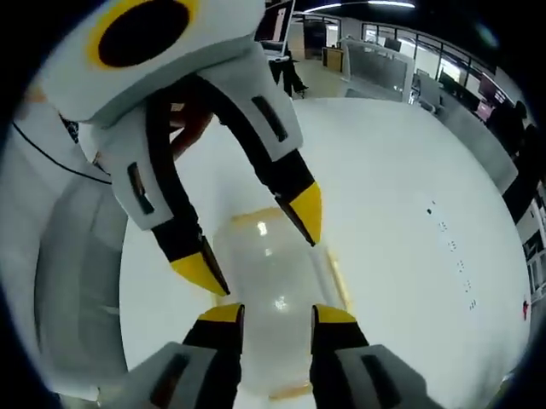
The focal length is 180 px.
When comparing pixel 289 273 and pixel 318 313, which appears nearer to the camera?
pixel 318 313

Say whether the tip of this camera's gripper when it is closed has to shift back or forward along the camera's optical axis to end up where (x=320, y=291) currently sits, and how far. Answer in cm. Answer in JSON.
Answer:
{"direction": "forward", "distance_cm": 7.5}

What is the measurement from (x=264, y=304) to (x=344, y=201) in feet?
0.635

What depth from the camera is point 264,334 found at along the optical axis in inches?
7.13

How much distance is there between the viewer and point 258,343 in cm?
17.5

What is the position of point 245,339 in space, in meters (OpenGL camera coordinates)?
(-0.035, -0.148, -0.179)

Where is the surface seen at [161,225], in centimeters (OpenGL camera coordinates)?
(-5.9, -0.4, -8.0)

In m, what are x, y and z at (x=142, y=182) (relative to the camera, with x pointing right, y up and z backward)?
(-0.064, 0.017, -0.069)

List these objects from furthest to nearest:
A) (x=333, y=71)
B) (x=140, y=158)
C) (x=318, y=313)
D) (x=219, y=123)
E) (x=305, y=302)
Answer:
1. (x=333, y=71)
2. (x=219, y=123)
3. (x=305, y=302)
4. (x=318, y=313)
5. (x=140, y=158)

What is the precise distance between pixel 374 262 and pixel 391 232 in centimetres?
6.1

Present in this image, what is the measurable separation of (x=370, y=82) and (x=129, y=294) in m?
1.360

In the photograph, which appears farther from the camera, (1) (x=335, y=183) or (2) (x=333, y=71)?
(2) (x=333, y=71)

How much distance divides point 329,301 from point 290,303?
0.048m

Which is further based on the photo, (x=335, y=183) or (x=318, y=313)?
(x=335, y=183)

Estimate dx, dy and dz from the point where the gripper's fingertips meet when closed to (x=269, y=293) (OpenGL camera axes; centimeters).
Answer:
(-1.8, -3.9, -8.1)

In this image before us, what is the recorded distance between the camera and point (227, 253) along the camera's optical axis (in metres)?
0.242

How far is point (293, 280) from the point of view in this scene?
214 mm

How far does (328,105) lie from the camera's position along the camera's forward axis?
46.8 centimetres

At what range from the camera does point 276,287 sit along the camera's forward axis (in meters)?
0.212

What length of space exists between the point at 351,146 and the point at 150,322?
500 mm

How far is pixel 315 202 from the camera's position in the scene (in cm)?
10.5

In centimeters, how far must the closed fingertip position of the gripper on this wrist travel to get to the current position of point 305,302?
8.9

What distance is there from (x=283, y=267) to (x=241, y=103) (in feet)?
0.643

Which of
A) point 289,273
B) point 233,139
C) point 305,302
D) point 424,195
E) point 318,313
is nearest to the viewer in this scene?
point 318,313

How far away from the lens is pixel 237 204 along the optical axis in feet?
0.936

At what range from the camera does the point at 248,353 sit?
0.169 m

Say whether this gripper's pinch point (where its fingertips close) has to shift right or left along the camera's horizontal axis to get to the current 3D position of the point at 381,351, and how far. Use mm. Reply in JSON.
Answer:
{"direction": "right", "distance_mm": 30}
